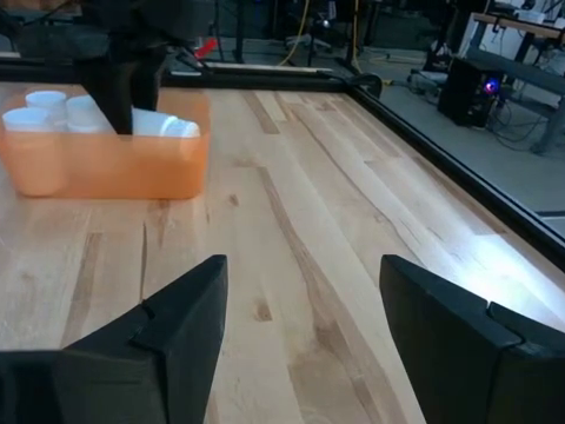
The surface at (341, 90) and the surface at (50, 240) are 591 mm apart.
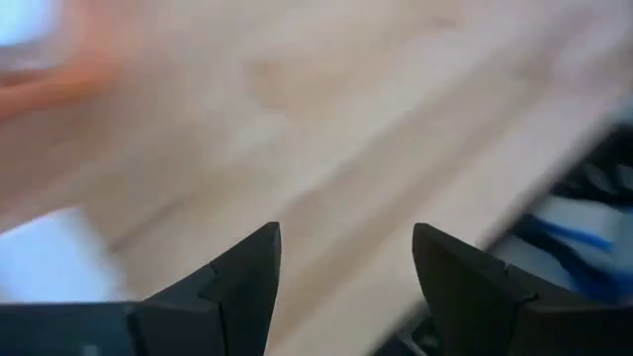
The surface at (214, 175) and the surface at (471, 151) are 218 mm apart.
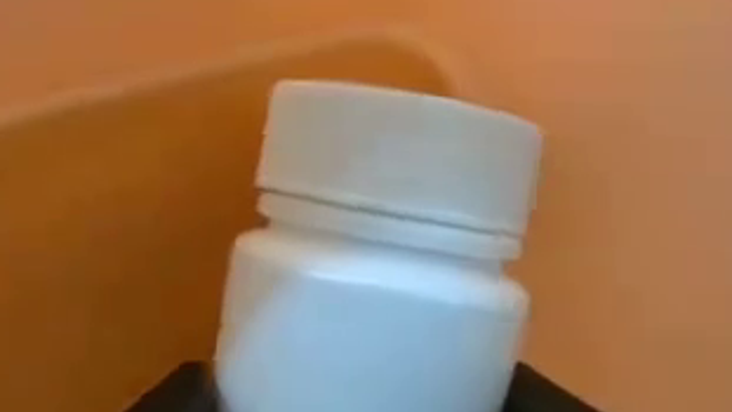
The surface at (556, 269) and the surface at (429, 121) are 64 mm apart.
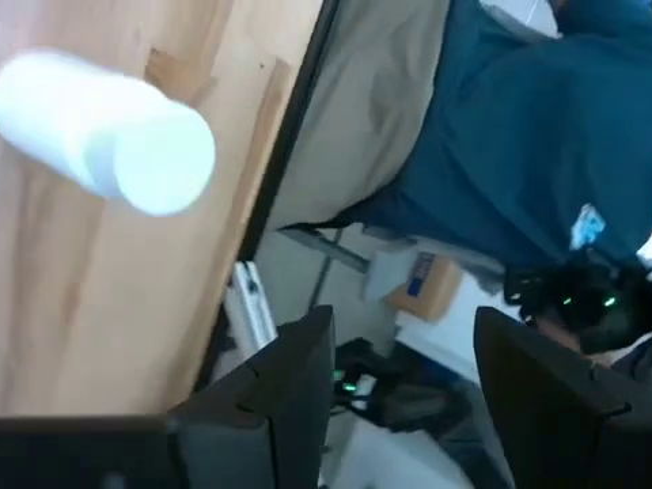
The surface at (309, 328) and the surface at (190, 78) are 180 mm apart.
